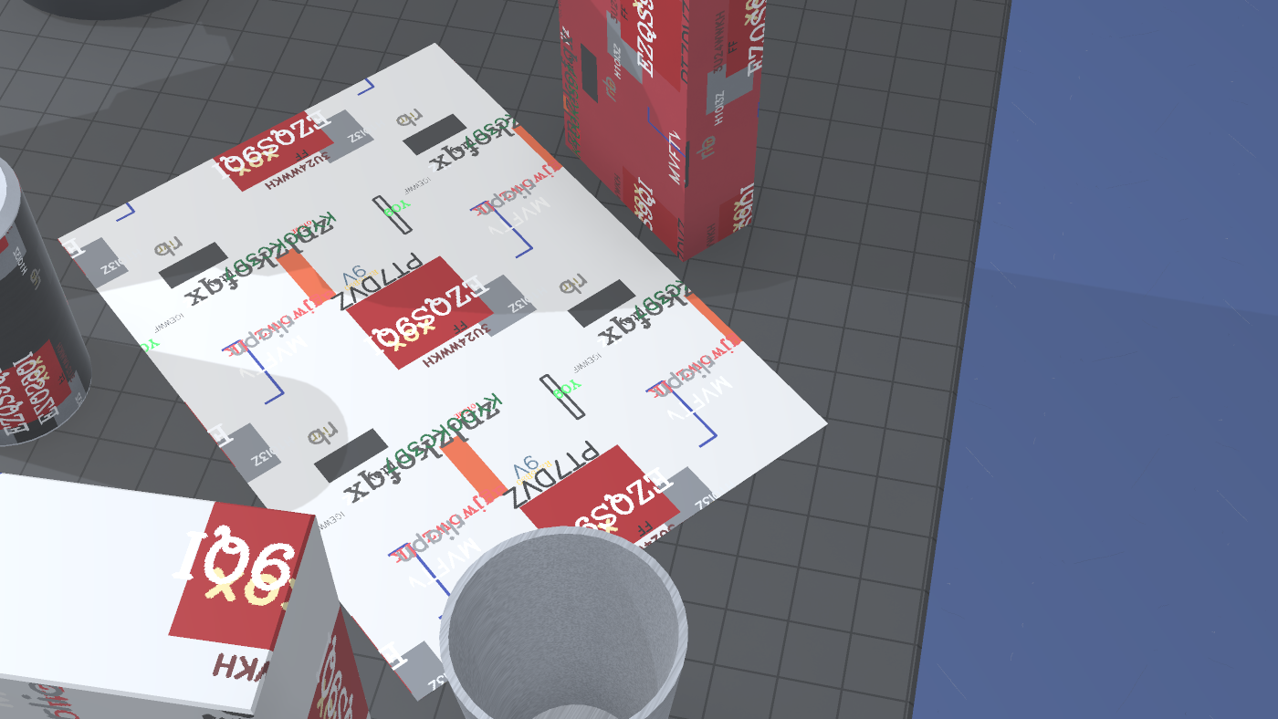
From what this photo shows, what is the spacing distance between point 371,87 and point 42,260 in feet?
0.741

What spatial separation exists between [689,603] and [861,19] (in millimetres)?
350

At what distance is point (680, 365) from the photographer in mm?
800

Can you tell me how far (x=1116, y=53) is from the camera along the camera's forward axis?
2018mm

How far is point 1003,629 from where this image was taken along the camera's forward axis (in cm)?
159.0

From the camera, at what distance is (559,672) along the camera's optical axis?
68.2 centimetres

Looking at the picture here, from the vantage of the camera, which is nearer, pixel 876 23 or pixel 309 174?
pixel 309 174

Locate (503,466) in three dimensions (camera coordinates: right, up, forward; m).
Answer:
(-0.057, -0.045, 0.769)

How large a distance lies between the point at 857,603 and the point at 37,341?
345 millimetres

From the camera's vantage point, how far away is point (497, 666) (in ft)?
2.151

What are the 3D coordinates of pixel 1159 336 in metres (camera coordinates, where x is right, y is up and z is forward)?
(0.505, 0.023, 1.782)

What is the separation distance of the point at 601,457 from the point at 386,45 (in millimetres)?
273

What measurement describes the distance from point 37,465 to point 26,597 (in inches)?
14.65

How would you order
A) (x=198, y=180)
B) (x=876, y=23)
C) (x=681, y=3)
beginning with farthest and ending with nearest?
1. (x=876, y=23)
2. (x=198, y=180)
3. (x=681, y=3)

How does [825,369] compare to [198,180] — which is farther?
[198,180]

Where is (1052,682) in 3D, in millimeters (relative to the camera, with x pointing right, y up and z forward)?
(352, -274, 1560)

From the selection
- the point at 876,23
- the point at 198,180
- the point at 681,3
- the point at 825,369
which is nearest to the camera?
the point at 681,3

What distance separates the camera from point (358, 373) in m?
0.798

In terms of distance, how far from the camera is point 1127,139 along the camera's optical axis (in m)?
1.940

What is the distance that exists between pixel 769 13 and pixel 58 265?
37.0 centimetres

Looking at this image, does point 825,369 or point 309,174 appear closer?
point 825,369

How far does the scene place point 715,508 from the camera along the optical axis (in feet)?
2.481

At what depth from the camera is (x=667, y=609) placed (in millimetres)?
615
